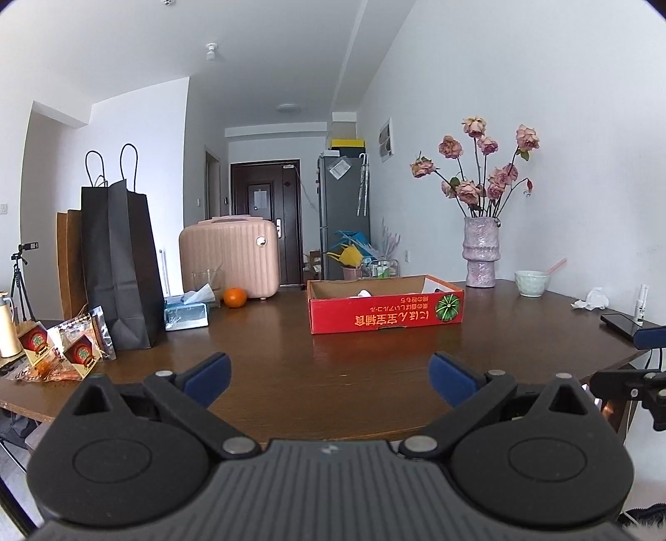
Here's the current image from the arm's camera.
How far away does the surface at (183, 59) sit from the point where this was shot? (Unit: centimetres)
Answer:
217.7
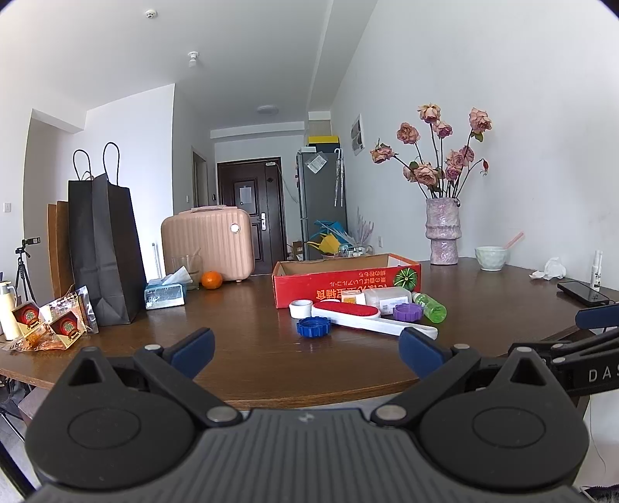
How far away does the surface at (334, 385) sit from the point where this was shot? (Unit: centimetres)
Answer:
29.6
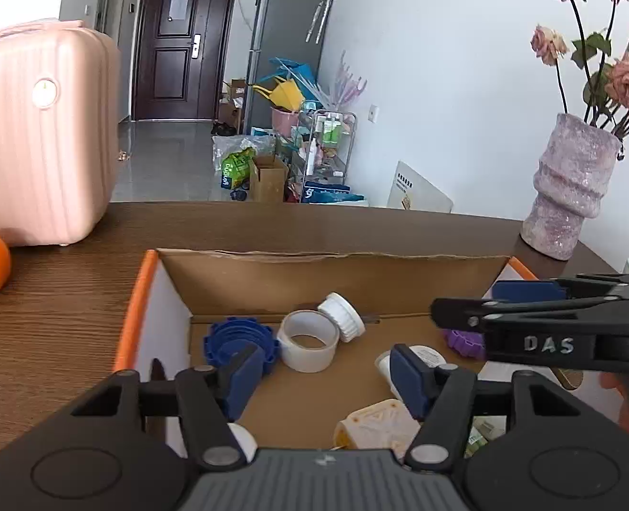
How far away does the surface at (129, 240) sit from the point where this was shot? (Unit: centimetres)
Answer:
36.4
